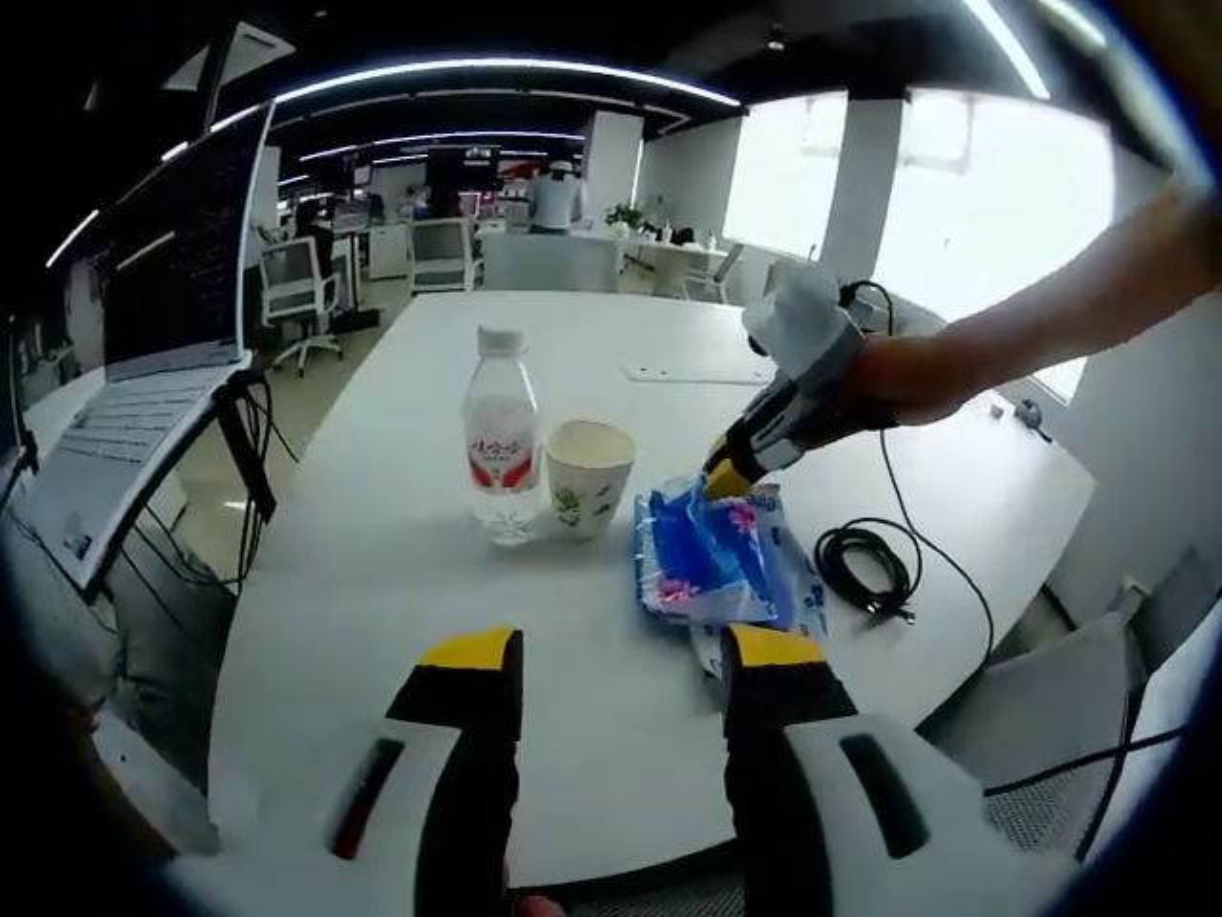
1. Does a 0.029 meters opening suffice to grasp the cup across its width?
No.
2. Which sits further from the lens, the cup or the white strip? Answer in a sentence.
The white strip is the farther one.
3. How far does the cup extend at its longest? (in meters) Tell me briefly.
0.098 meters, roughly.
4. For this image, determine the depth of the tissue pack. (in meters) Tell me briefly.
Estimated at 0.295 meters.
